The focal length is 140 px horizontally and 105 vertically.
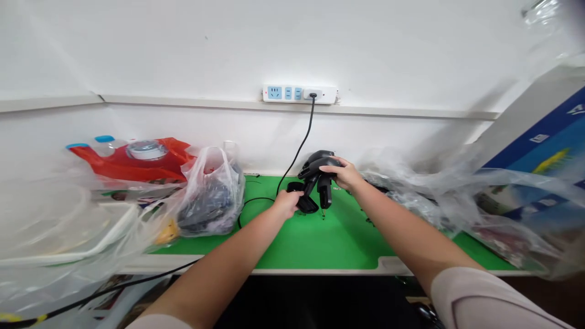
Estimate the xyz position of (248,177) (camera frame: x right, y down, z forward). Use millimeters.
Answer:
(-189, 70, 574)

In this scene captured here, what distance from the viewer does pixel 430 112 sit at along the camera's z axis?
0.43 meters

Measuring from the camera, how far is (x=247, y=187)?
518mm

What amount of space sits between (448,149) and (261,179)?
26.07 inches

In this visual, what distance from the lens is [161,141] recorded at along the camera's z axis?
0.38m

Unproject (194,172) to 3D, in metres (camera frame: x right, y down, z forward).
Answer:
(-0.227, 0.024, 0.324)

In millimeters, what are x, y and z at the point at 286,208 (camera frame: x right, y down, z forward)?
(-22, 139, 348)

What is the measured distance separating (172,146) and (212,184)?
17.1cm

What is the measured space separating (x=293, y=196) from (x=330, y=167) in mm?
138

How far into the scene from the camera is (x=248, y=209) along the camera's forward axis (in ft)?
1.40

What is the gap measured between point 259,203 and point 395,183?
18.08 inches

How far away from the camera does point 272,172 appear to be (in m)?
0.57

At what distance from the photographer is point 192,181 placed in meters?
0.32

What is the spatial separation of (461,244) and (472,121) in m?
0.47

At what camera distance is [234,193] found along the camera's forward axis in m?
0.38

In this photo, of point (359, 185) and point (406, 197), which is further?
point (406, 197)

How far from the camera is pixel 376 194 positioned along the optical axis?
0.32 m

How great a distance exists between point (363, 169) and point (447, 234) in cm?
30.2

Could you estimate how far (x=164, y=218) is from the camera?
28.5 centimetres
